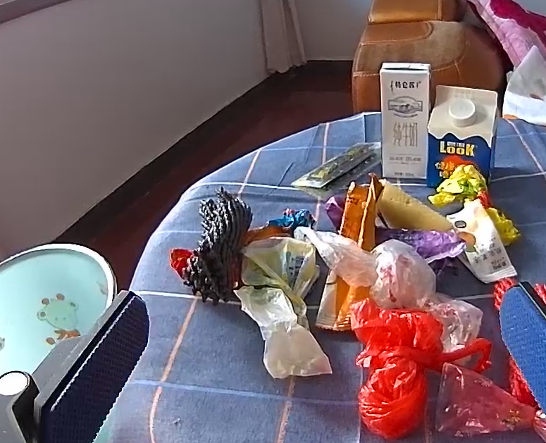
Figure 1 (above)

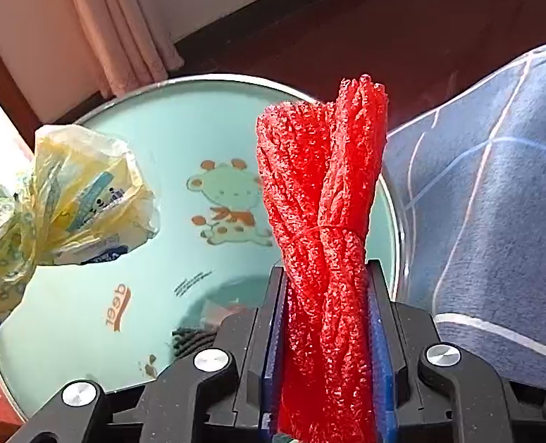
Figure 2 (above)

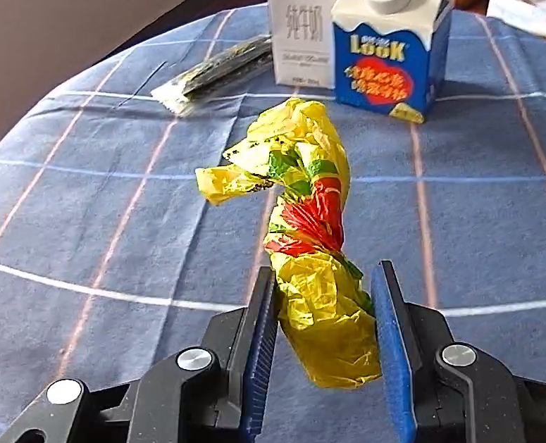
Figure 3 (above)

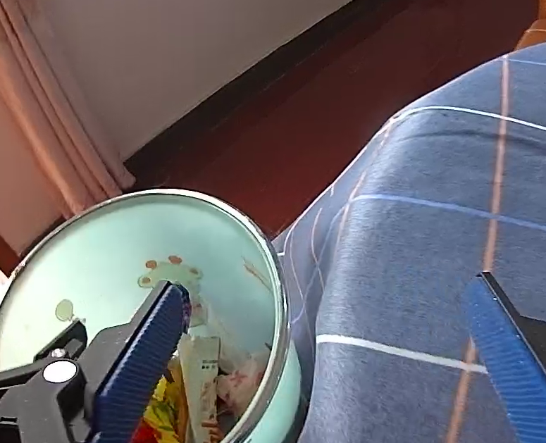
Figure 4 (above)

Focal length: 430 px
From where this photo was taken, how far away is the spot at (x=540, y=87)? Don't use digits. twenty-nine centimetres
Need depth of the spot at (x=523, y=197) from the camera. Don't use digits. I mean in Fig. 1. forty-two centimetres
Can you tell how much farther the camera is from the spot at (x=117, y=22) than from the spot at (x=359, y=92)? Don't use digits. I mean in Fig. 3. one hundred twenty-eight centimetres
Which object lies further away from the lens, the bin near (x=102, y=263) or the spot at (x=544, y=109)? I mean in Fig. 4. the bin near (x=102, y=263)
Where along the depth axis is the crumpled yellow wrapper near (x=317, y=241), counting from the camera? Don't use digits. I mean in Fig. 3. thirteen centimetres
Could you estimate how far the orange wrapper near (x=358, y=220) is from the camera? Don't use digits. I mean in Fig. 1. thirty-seven centimetres
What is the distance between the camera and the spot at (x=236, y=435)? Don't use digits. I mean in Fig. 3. seven centimetres
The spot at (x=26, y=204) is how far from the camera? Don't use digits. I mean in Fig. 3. twenty-eight centimetres
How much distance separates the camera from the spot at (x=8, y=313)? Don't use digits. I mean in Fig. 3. twenty-two centimetres
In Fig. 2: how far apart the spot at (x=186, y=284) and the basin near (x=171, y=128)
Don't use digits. seventeen centimetres
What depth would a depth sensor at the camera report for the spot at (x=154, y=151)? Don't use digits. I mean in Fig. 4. one hundred thirty centimetres
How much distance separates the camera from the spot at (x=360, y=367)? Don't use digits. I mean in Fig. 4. nineteen centimetres
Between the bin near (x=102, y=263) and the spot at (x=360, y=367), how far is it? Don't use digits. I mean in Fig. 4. twenty-five centimetres
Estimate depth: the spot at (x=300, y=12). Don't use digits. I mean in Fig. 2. one hundred thirty-two centimetres
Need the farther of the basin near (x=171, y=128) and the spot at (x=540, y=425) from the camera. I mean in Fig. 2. the basin near (x=171, y=128)
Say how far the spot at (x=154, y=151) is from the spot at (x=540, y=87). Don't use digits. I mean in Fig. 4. one hundred seventeen centimetres
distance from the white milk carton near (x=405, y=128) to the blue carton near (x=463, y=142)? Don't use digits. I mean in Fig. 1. seven centimetres
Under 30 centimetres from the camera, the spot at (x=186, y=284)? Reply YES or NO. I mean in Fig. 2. NO
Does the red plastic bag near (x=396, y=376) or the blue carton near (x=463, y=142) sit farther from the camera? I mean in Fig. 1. the blue carton
